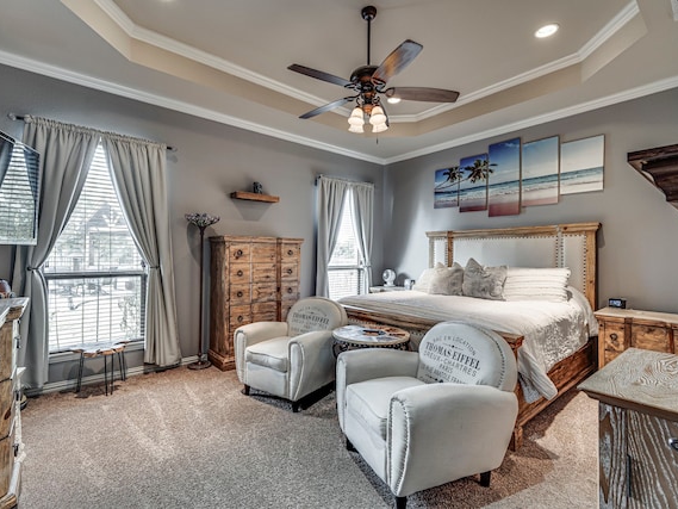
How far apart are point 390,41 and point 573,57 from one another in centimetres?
181

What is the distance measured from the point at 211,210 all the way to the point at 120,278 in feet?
4.00

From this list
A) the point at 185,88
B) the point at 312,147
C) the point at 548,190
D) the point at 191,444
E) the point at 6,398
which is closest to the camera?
the point at 6,398

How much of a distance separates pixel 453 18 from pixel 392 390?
2.90 m

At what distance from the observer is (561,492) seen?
78.4 inches

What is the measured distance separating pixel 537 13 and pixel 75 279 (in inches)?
184

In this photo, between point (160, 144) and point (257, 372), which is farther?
point (160, 144)

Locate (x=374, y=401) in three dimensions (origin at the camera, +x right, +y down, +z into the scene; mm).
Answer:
(202, 840, 2011)

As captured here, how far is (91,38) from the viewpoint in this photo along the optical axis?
2654mm

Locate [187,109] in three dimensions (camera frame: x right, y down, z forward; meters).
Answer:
(-1.72, -1.64, 3.90)

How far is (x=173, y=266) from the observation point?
12.6 ft

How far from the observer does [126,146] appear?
3.47 meters

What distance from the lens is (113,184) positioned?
136 inches

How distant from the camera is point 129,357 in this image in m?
3.57

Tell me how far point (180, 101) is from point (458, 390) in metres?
3.90

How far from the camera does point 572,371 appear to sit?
3.37 meters

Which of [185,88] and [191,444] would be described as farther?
[185,88]

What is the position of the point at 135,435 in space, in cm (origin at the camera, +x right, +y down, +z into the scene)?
(-146, 130, 246)

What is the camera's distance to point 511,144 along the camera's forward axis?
15.0ft

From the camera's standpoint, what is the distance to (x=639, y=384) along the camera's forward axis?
1.03 meters

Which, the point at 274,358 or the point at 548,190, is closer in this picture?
the point at 274,358

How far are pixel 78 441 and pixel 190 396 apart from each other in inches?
34.7

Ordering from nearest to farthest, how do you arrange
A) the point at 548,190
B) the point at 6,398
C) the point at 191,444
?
1. the point at 6,398
2. the point at 191,444
3. the point at 548,190
